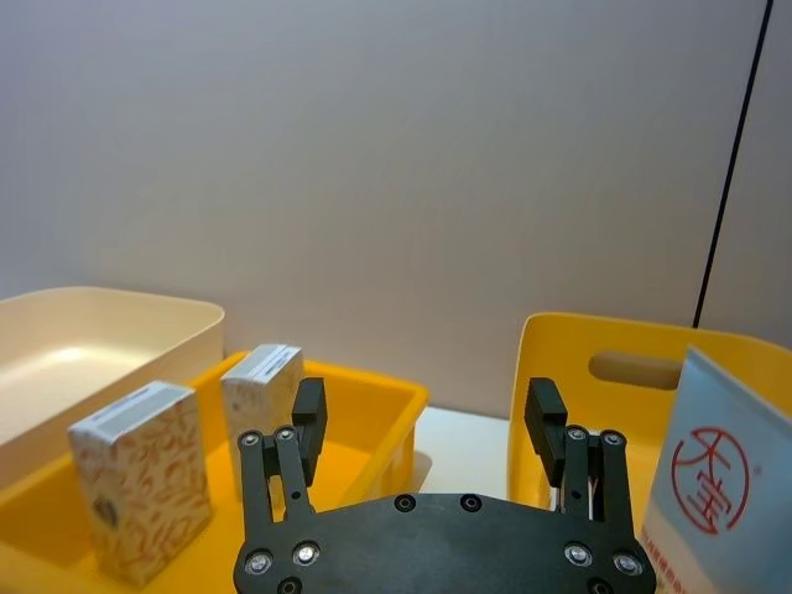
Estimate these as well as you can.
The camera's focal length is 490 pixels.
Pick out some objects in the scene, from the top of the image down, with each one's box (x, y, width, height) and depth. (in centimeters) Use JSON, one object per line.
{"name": "cream plastic bin", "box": [0, 287, 224, 201], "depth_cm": 55.8}
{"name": "yellow plastic bin", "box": [507, 313, 285, 213], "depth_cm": 44.2}
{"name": "patterned cardboard box", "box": [222, 344, 82, 162], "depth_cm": 31.7}
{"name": "white paper bag", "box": [641, 350, 151, 244], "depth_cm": 17.3}
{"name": "yellow plastic bin", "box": [0, 353, 428, 241], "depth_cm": 41.1}
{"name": "patterned cardboard box", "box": [69, 381, 141, 204], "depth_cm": 26.5}

